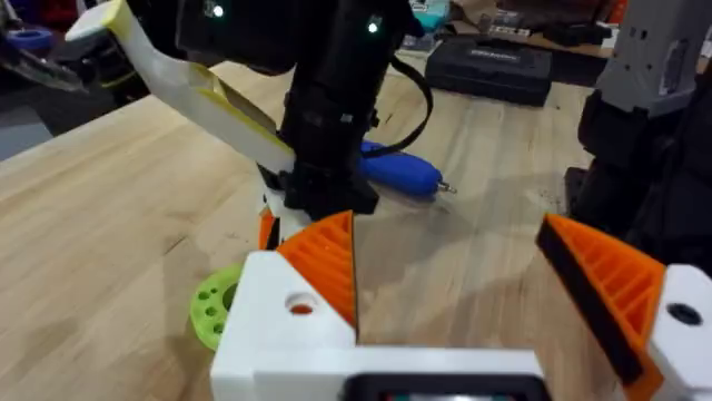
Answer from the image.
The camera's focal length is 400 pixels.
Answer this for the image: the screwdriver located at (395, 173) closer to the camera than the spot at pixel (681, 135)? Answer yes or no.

No

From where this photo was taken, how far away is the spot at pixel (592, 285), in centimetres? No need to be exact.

11 cm

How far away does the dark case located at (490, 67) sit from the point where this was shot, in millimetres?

782 mm

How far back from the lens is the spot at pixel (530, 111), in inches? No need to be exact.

29 in

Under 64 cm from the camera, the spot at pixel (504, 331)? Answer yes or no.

Yes

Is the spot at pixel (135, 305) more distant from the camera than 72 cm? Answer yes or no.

No

